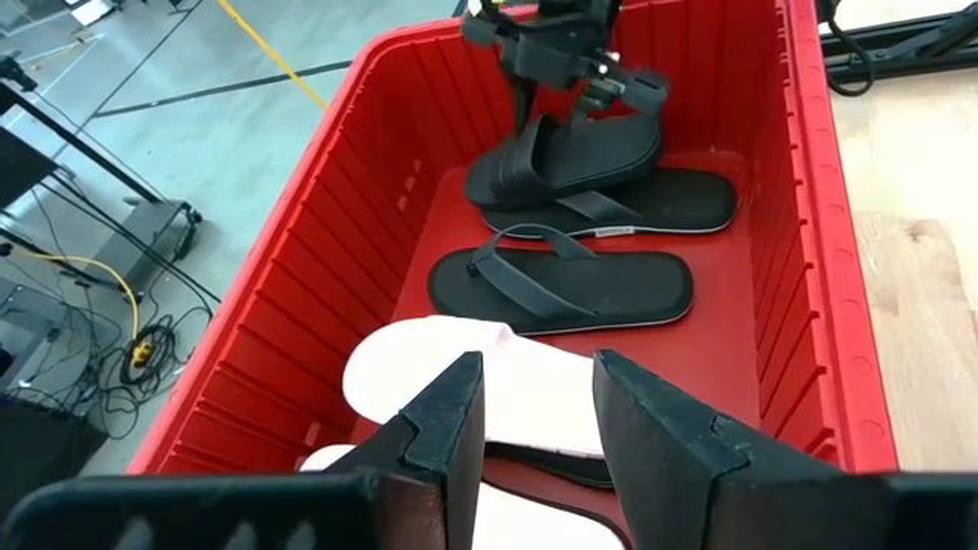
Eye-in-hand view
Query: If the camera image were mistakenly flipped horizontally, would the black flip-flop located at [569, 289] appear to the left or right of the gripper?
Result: left
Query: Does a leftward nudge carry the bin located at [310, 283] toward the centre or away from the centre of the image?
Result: away from the centre
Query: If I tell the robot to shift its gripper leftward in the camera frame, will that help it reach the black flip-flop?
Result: no
